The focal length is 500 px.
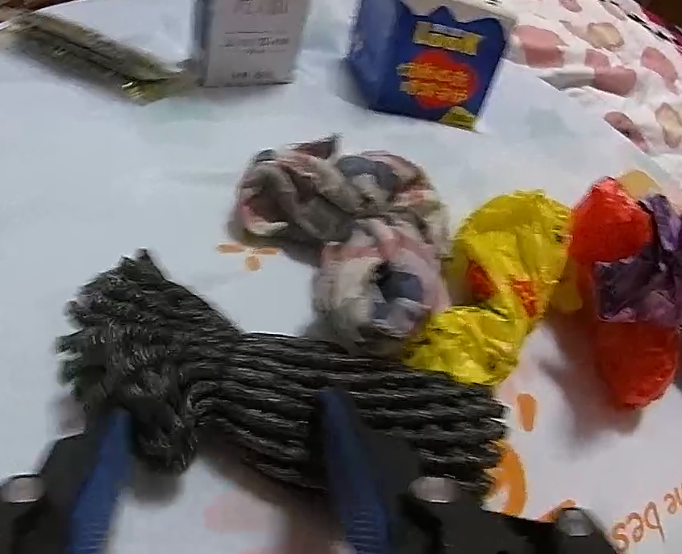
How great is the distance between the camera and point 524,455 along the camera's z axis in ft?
0.507

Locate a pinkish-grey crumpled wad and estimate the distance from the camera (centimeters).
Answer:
(346, 227), 16.1 centimeters

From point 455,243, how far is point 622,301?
6.7 cm

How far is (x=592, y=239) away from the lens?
17.9 cm

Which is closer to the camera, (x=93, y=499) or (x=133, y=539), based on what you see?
(x=93, y=499)

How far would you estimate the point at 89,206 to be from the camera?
0.544 feet

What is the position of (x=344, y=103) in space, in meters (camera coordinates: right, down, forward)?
(0.005, -0.095, 0.264)

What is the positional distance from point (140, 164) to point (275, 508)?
0.466 feet

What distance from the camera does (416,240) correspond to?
0.157 meters

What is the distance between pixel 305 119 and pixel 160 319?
0.151 m

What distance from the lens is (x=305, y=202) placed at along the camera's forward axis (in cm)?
16.8

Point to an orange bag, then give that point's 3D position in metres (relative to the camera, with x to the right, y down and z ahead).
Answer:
(638, 364), at (0.115, 0.032, 0.163)

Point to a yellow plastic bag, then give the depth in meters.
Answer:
(507, 284), 0.168 meters

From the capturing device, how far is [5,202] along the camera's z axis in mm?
155

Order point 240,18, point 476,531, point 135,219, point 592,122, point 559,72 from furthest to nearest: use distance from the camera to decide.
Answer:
1. point 559,72
2. point 592,122
3. point 240,18
4. point 135,219
5. point 476,531

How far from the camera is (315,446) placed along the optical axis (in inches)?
4.66

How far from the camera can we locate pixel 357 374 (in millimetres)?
129

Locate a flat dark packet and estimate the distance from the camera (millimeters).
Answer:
(87,53), 209 millimeters

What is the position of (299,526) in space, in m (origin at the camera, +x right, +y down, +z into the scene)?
(-0.008, 0.066, 0.121)

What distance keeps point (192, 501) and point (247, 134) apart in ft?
0.532

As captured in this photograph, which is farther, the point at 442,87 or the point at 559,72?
the point at 559,72
